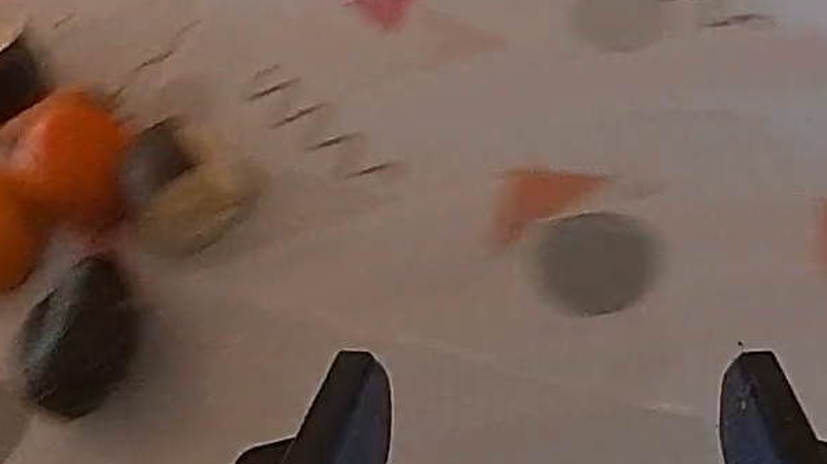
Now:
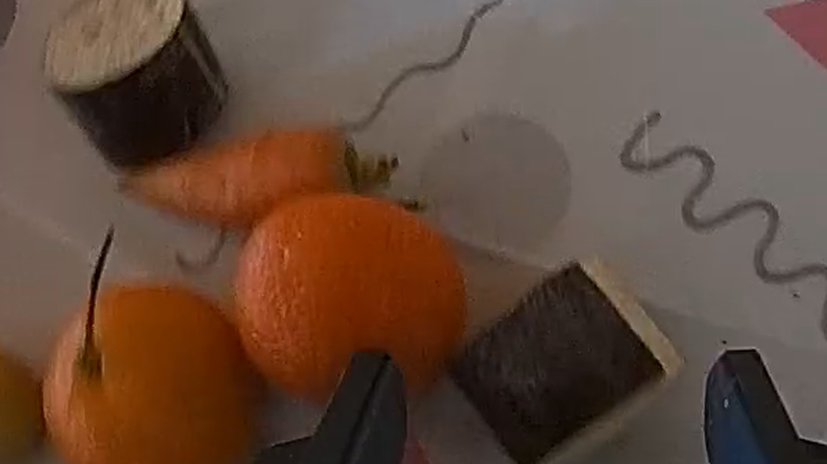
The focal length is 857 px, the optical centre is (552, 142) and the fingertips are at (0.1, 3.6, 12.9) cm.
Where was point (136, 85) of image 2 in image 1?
out of view
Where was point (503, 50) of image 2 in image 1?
[195, 46]
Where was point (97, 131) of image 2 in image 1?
out of view
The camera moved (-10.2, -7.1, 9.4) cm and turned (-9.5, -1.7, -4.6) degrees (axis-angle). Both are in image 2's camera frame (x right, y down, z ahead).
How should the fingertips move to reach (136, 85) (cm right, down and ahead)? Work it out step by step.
In image 1: out of view, so can't triangulate
Depth by eye ≈ 15.4 cm
Right of the camera ≈ -8.2 cm
Down from the camera ≈ -1.1 cm
From the fingertips = (right, down, depth) − fingertips = (-8.2, -1.1, 15.4) − (0.1, 3.6, 12.9) = (-8.3, -4.7, 2.5) cm
Would the fingertips close on that exact spot? no
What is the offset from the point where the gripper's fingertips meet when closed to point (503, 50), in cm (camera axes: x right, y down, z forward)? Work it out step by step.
In image 1: (195, 46)
Lens distortion: too large to triangulate
Depth by eye ≈ 18.2 cm
Right of the camera = (x − centre x) × depth ÷ focal length = (503 − 552) × 18.2 ÷ 857 = -1.0 cm
Down from the camera = (y − centre y) × depth ÷ focal length = (50 − 142) × 18.2 ÷ 857 = -2.0 cm
From the fingertips = (right, down, depth) − fingertips = (-1.0, -2.0, 18.2) − (0.1, 3.6, 12.9) = (-1.1, -5.6, 5.3) cm
Would the fingertips close on that exact spot? no
